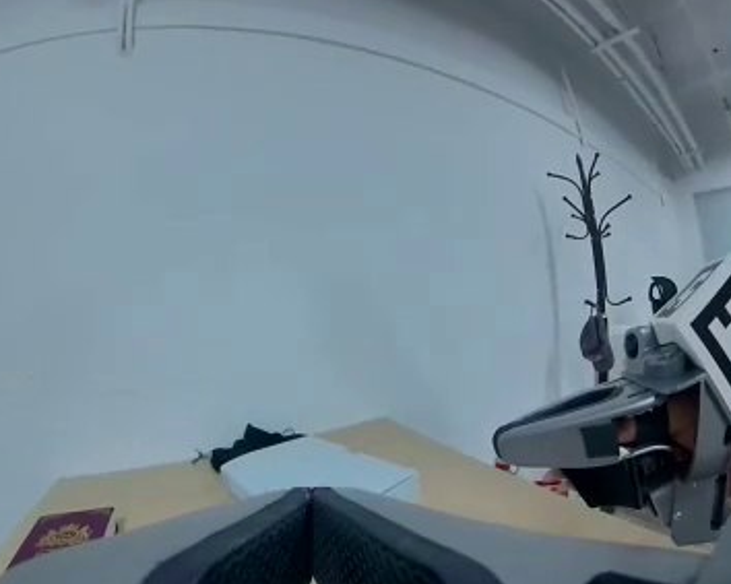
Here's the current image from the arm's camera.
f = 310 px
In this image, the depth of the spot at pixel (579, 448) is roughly 151 millimetres.
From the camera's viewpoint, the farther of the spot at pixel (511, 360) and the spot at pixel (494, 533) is the spot at pixel (511, 360).
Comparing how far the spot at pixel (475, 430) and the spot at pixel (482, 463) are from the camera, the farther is the spot at pixel (475, 430).
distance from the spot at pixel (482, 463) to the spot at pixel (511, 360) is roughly 791 millimetres
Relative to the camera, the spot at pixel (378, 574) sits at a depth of 59 millimetres.
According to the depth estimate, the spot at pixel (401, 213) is 1086 millimetres from the camera.
